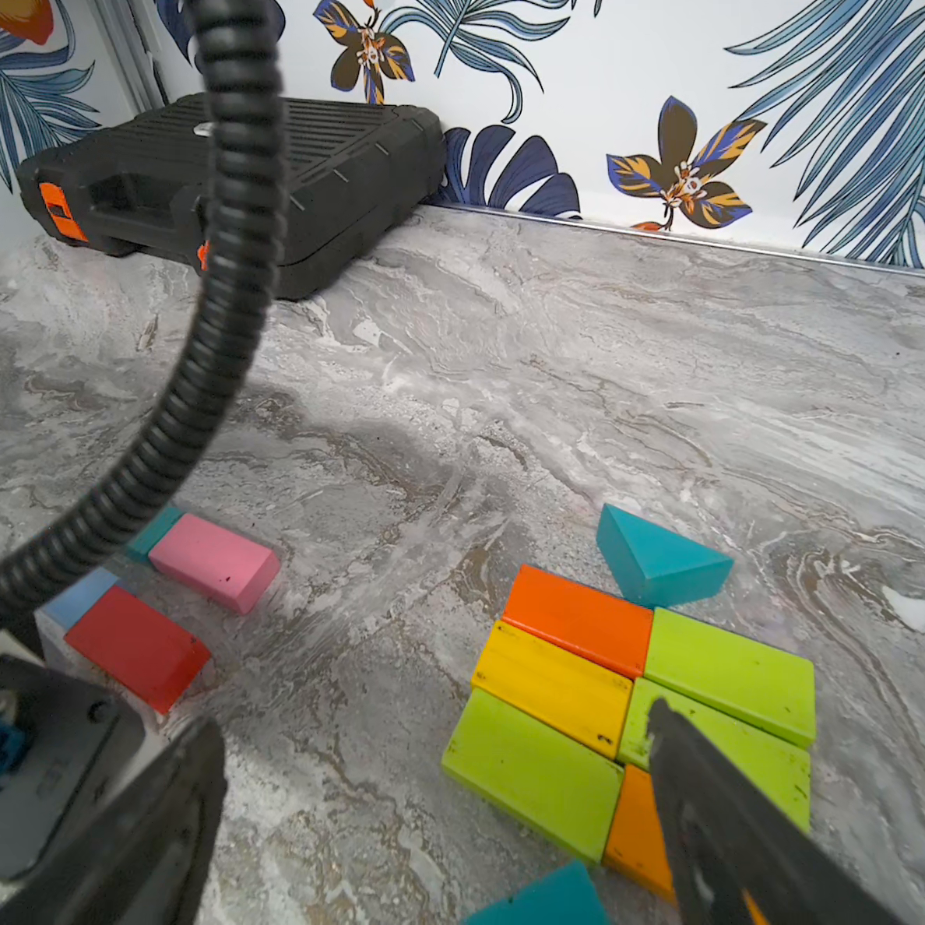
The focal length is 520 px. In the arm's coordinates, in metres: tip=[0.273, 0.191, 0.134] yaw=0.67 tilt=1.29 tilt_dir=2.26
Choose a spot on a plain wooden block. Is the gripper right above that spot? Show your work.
Plain wooden block: pixel (534, 771)
Spot straight below the gripper: (466, 889)
Gap right in the image: about 0.026 m
Gap up in the image: about 0.030 m
Image right, in the arm's axes = (cos(yaw), sin(yaw)) = (cos(0.67), sin(0.67)) = (0.784, 0.621)
Image up, in the arm's axes = (-sin(yaw), cos(yaw)) = (-0.621, 0.784)
Move = gap right * image right + gap up * image up = 0.026 * (0.784, 0.621) + 0.030 * (-0.621, 0.784) = (0.002, 0.040) m
Target = tip + move = (0.273, 0.191) + (0.002, 0.040) = (0.275, 0.231) m
Length of the move = sqrt(0.002^2 + 0.040^2) = 0.040 m
Lined up (within 0.02 m)? 0.040 >= 0.02, so no
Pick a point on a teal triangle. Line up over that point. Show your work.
Teal triangle: pixel (669, 553)
Spot straight below the gripper: (466, 889)
Gap right in the image: about 0.094 m
Gap up in the image: about 0.106 m
Image right, in the arm's axes = (cos(yaw), sin(yaw)) = (cos(0.67), sin(0.67)) = (0.784, 0.621)
Image up, in the arm's axes = (-sin(yaw), cos(yaw)) = (-0.621, 0.784)
Move = gap right * image right + gap up * image up = 0.094 * (0.784, 0.621) + 0.106 * (-0.621, 0.784) = (0.008, 0.141) m
Target = tip + move = (0.273, 0.191) + (0.008, 0.141) = (0.281, 0.332) m
Length of the move = sqrt(0.008^2 + 0.141^2) = 0.141 m
Lined up already (within 0.02 m)? 0.141 >= 0.02, so no
